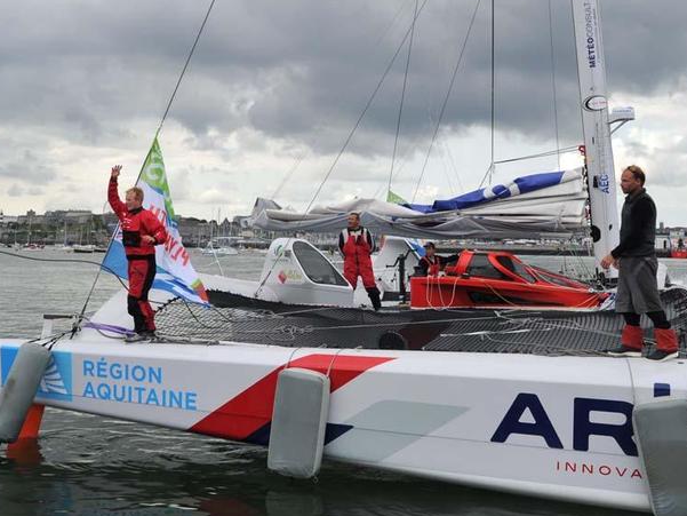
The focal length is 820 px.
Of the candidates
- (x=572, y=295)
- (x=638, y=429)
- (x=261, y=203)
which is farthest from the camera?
(x=261, y=203)

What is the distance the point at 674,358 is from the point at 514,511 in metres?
1.35

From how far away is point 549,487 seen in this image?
191 inches

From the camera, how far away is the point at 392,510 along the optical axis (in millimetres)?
5197

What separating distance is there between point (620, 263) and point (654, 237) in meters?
0.28

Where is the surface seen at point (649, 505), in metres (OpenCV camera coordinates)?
(1.72, 1.38, 4.67)

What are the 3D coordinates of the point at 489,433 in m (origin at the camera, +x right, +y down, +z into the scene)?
(0.87, 1.04, 4.94)

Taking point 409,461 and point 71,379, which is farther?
point 71,379

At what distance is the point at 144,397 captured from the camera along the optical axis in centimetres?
575

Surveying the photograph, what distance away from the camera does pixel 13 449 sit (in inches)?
260

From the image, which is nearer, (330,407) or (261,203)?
(330,407)

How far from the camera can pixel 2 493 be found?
222 inches

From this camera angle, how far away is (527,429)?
16.0ft

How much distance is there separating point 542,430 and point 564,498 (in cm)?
40

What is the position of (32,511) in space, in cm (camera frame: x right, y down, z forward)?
(-197, 161, 527)

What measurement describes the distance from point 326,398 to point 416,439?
2.04 feet

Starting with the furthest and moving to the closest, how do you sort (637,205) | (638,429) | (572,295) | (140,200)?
1. (572,295)
2. (140,200)
3. (637,205)
4. (638,429)

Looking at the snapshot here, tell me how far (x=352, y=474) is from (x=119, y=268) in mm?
2584

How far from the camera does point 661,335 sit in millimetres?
5119

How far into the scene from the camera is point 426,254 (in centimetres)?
1164

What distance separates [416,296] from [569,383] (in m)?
5.04

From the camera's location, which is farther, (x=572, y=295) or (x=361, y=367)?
(x=572, y=295)

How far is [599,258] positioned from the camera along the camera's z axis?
9.40m
